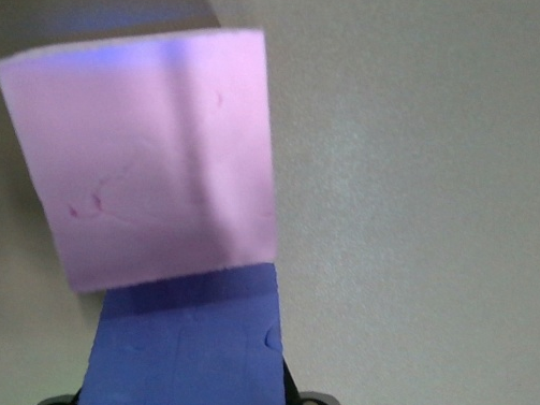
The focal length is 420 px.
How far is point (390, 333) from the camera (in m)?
0.213
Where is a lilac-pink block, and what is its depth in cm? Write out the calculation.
Pixel: (144, 130)
Opposite edges: (30, 175), (269, 138)
Size in pixels = √((269 - 30)² + (175 - 138)²) = 242 px
True size ≈ 6.0 cm
Distance = focal length · true size / size in pixels = 420 · 6.0 / 242 = 10.4 cm
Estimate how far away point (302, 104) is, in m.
0.162
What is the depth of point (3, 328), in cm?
20.5
